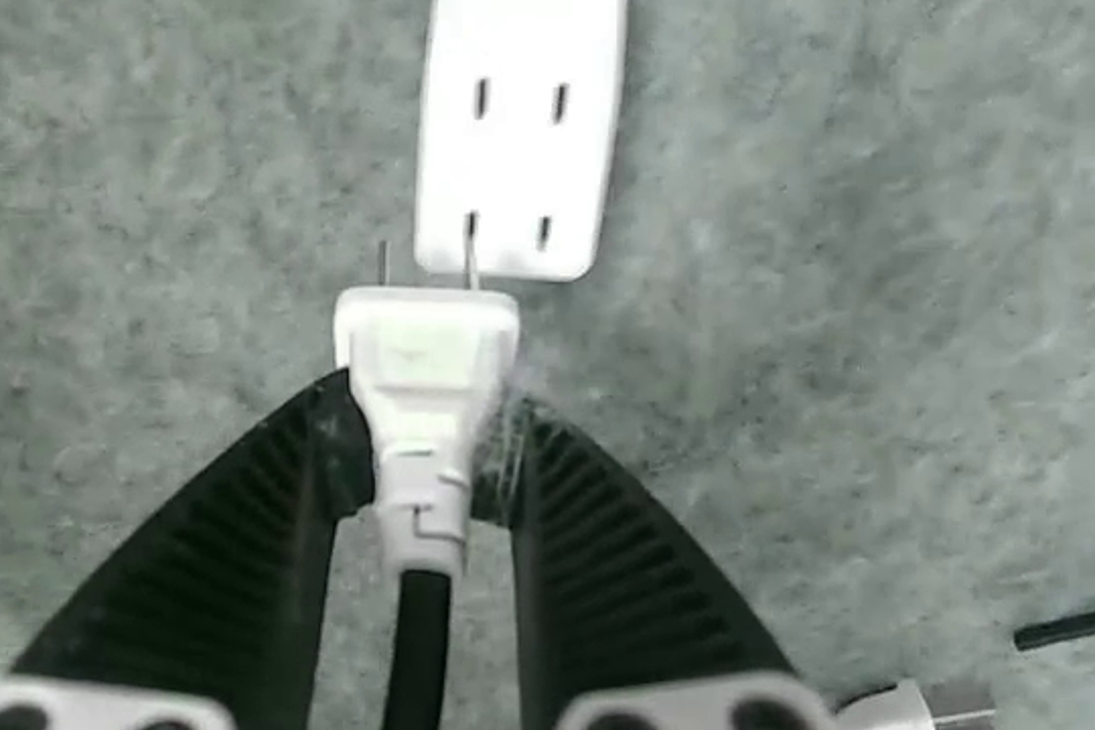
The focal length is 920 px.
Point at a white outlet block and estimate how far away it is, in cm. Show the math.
Location: (522, 138)
Opposite edges: (423, 85), (619, 100)
Apparent size = sqrt((619 - 423)^2 + (100 - 85)^2) = 197 px
Actual size: about 3.3 cm
Distance from the camera = focal length * actual size / apparent size = 920 * 3.3 / 197 = 15.4 cm
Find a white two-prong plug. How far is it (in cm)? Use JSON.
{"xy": [428, 366], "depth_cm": 12.3}
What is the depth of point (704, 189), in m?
0.188
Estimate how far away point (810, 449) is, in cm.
22.0
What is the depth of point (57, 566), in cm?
21.9
